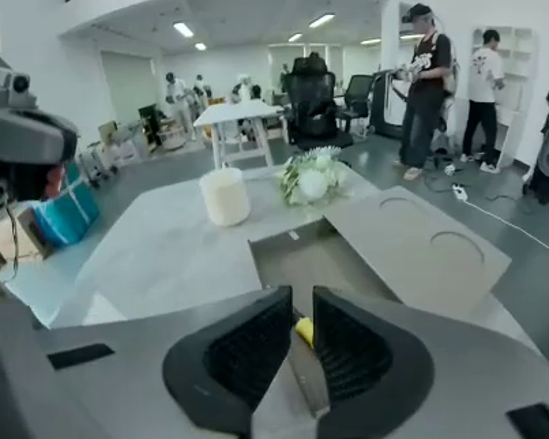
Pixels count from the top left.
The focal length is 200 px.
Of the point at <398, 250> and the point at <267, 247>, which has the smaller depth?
the point at <398, 250>
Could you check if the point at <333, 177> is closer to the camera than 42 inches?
yes
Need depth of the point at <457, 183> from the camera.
63.7 inches
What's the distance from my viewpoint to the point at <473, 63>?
64.8 inches
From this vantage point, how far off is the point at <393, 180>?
72.0 inches
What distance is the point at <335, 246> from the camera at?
13.1 inches
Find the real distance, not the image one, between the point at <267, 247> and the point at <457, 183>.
90.6 inches
